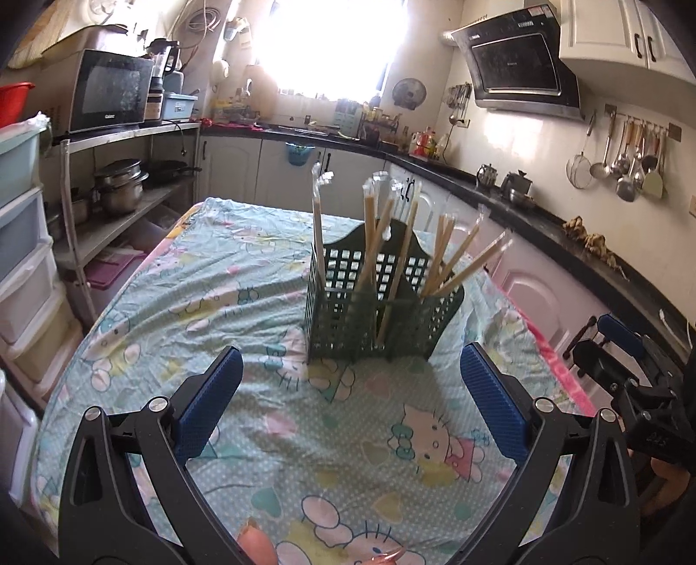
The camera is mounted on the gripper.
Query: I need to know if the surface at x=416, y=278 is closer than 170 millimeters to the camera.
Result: nope
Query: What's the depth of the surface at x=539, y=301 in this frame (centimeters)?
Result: 56 centimeters
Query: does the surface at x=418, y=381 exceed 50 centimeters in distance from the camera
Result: nope
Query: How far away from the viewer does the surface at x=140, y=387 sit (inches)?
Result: 8 inches
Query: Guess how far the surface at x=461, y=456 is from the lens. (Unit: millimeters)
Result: 220 millimeters
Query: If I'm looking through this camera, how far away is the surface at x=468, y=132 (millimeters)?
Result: 1624 millimeters
